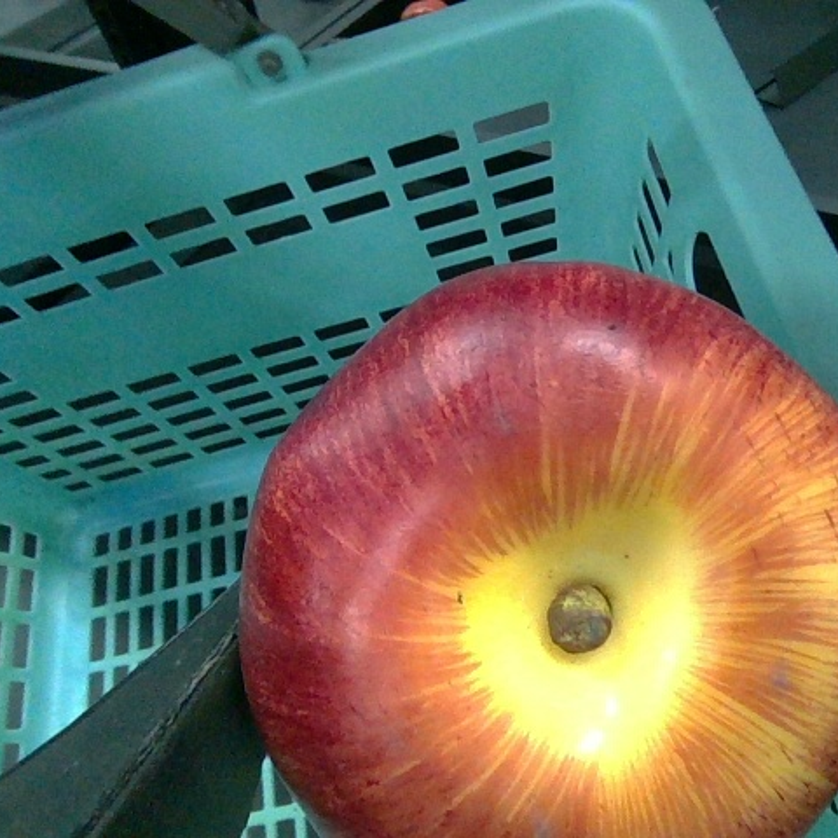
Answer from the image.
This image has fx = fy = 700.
Along the gripper frame's vertical axis, how far is the apple at pixel <570, 580> from where the gripper points? Answer in a sentence.
Offset is 2.3 cm up.
